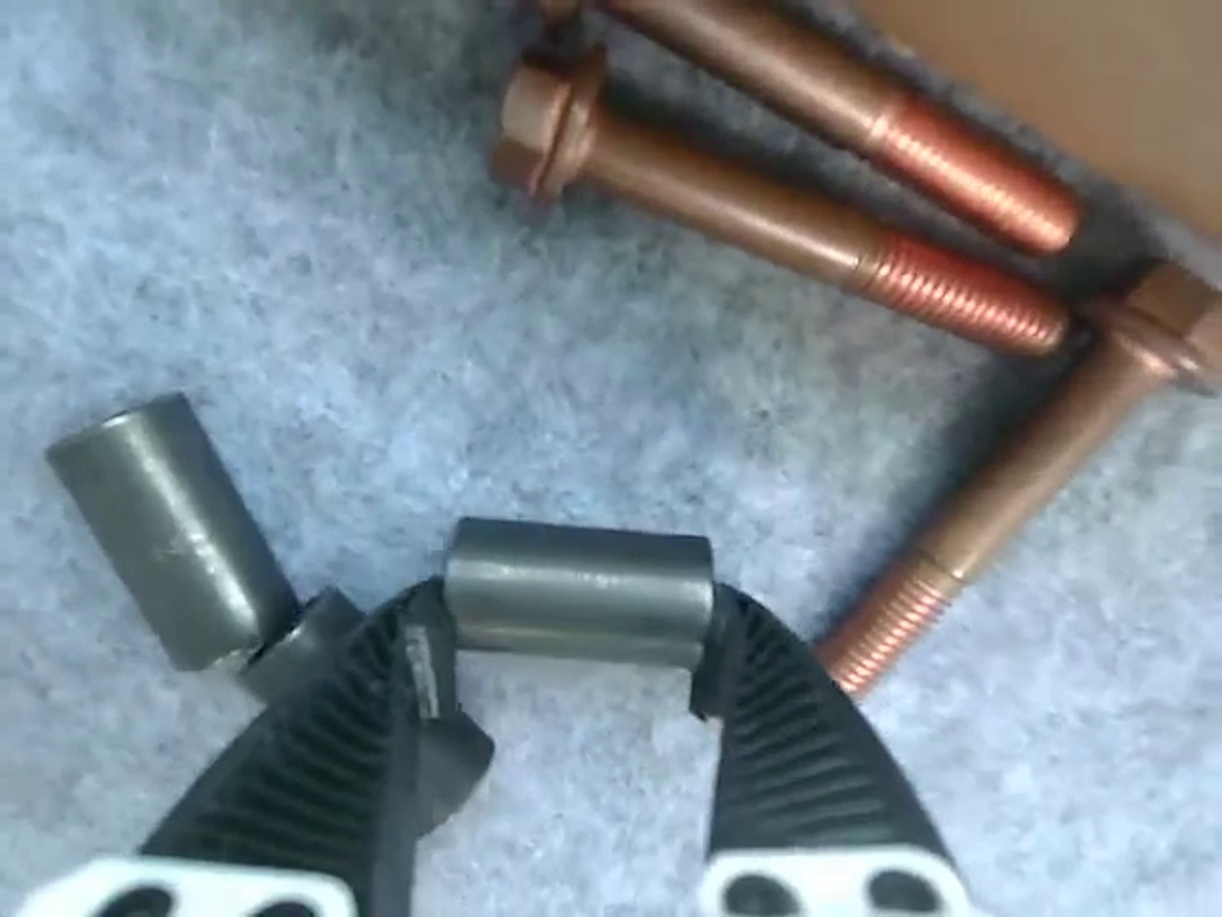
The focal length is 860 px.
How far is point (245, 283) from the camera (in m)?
0.108
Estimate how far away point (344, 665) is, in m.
0.099
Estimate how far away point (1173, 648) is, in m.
0.120
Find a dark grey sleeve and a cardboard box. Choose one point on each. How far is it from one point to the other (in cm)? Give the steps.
Dark grey sleeve: at (579, 587), depth ~ 10.4 cm
Cardboard box: at (1127, 79), depth ~ 7.1 cm
Gap across the image ~ 6.5 cm
Depth gap = 10.4 - 7.1 = 3.3 cm
Distance = sqrt(gap across the image**2 + depth gap**2) = sqrt(6.5**2 + 3.3**2) = 7.3 cm
